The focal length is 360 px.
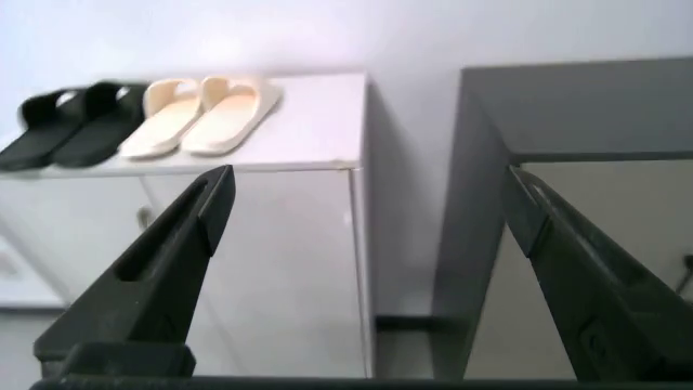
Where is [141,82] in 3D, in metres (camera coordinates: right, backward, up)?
(-0.348, -0.601, 0.189)

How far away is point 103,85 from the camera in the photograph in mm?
561

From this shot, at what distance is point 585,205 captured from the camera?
40.0 centimetres

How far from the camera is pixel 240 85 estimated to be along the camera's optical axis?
1.764 ft

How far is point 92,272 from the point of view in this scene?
1.668 feet

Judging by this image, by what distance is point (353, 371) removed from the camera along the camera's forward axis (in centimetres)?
73.4

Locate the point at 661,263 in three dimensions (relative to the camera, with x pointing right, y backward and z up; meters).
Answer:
(0.413, -0.457, -0.092)

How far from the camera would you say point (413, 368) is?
884 mm

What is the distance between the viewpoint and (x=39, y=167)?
1.375 ft

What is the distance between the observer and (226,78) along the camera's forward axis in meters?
0.551
